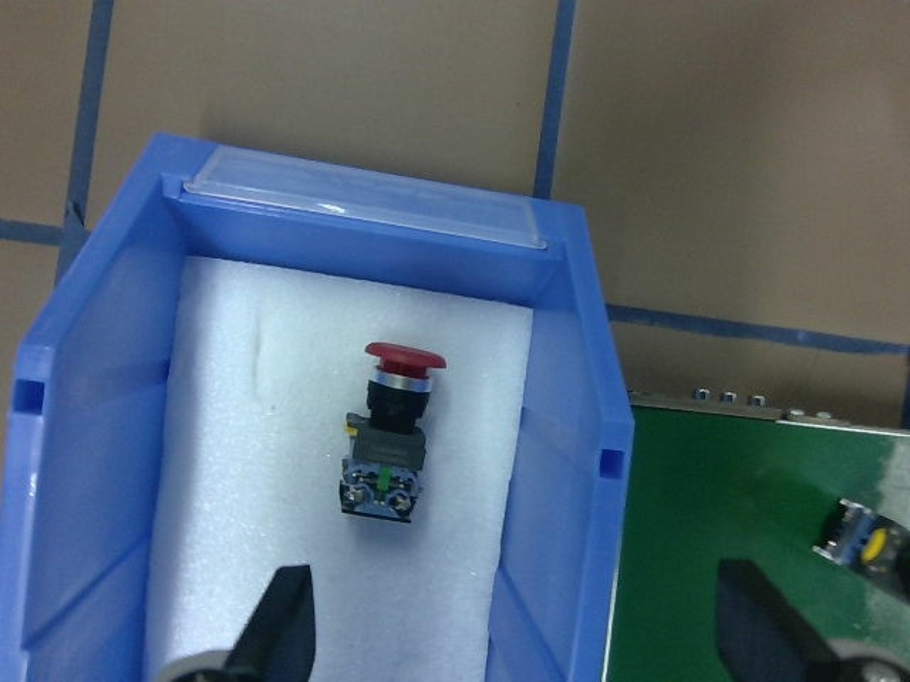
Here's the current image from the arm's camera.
> If the photo were mistakenly rotated 180 degrees and then flipped left-to-right, which side of centre would the white foam be on, right or left?
left
> If this photo were printed on thin paper and viewed from the back against a light, which side would the white foam be on, right or left?
right
